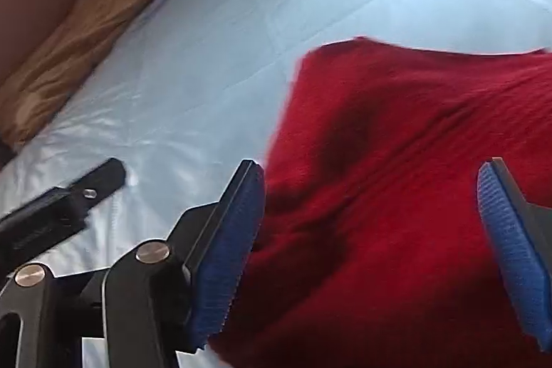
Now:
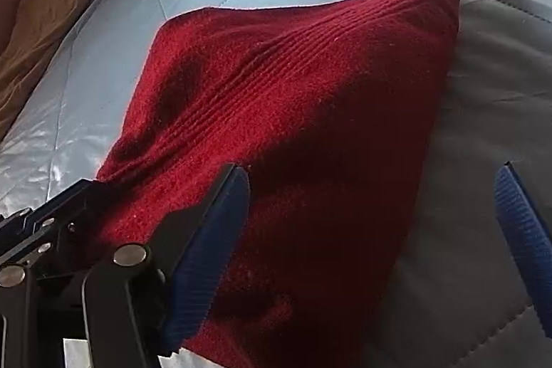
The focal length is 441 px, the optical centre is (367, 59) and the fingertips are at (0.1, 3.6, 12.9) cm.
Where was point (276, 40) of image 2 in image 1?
[468, 100]
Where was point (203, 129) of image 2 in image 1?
[390, 196]
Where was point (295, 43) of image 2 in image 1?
[495, 108]
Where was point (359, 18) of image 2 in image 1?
out of view
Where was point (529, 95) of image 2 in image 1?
out of view
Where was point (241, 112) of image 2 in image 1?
[442, 182]
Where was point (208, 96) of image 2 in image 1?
[389, 155]
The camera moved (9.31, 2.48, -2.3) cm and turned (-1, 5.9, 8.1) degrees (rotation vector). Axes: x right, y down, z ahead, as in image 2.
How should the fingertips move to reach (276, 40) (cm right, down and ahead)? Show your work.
Match in image 1: (468, 100)
Lens distortion: small
Without the rotation = (468, 100) rotated by (1, -5.9, -8.1) degrees = (425, 80)
Disparity in x = 425 − 276 = 149 px
Pixels from centre = 425 − 367 = 58 px
Depth = (focal length × move right − pixels from centre × move ahead) / disparity = (441 × 9.31 − 58 × (-2.3)) / 149 = (4105.71 − (-133.4)) / 149 = 4239.11 / 149 = 28.5 cm
Right of the camera = (x − centre x) × depth / focal length = (276 − 367) × 28.5 / 441 = -5.9 cm
Down from the camera = (y − centre y) × depth / focal length = (40 − 59) × 28.5 / 441 = -1.2 cm
From the fingertips = (right, down, depth) − fingertips = (-5.9, -1.2, 28.5) − (0.1, 3.6, 12.9) = (-6.0, -4.8, 15.6) cm
Would closing now pinch that exact spot? no
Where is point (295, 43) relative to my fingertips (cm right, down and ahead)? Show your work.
Match in image 1: (495, 108)
Lens distortion: small
Without the rotation = (495, 108) rotated by (1, -5.9, -8.1) degrees = (452, 84)
Disparity in x = 452 − 295 = 157 px
Pixels from centre = 452 − 367 = 85 px
Depth = (focal length × move right − pixels from centre × move ahead) / disparity = (441 × 9.31 − 85 × (-2.3)) / 157 = (4105.71 − (-195.5)) / 157 = 4301.21 / 157 = 27.4 cm
Right of the camera = (x − centre x) × depth / focal length = (295 − 367) × 27.4 / 441 = -4.5 cm
Down from the camera = (y − centre y) × depth / focal length = (43 − 59) × 27.4 / 441 = -1.0 cm
From the fingertips = (right, down, depth) − fingertips = (-4.5, -1.0, 27.4) − (0.1, 3.6, 12.9) = (-4.6, -4.6, 14.5) cm
Would closing now pinch that exact spot? no
